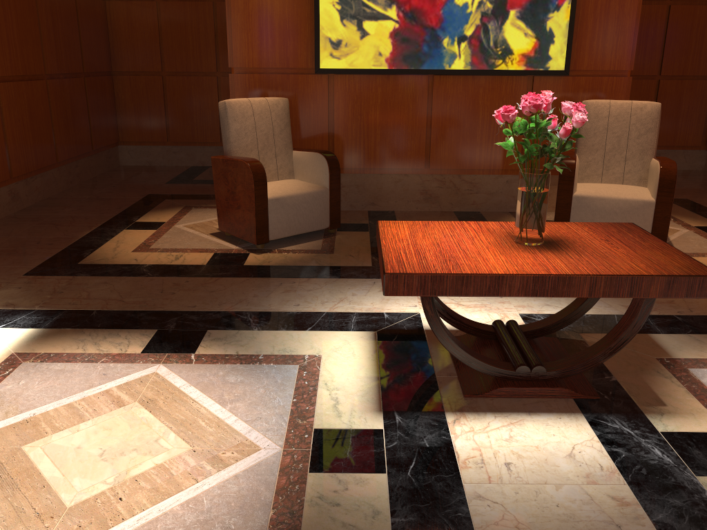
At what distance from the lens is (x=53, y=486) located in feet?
6.02

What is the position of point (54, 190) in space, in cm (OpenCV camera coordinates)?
(-281, -47, 576)

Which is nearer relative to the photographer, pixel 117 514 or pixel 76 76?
pixel 117 514

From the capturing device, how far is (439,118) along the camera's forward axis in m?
4.97

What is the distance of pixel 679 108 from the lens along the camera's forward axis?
7080 millimetres

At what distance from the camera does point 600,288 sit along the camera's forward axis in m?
2.10

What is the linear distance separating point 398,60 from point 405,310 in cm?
242

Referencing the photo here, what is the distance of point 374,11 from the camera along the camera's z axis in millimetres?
4683

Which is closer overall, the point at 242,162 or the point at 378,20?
the point at 242,162

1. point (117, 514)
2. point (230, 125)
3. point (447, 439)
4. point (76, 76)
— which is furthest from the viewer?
point (76, 76)

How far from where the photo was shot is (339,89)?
4910mm

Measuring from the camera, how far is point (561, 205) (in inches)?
169

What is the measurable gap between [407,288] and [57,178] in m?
4.82

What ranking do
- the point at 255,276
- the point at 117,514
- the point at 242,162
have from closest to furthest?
the point at 117,514
the point at 255,276
the point at 242,162

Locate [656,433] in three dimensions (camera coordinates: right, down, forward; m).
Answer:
(1.05, 0.67, 2.12)

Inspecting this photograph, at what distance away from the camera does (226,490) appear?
182cm

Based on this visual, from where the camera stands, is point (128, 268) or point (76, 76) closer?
point (128, 268)

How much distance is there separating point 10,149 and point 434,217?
11.4 ft

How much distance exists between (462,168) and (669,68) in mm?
3539

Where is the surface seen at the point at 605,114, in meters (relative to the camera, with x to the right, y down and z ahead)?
(1.84, -0.92, 4.46)

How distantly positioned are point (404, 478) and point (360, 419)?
0.35 metres

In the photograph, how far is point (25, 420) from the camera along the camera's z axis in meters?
2.17

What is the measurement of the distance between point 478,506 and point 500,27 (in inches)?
153
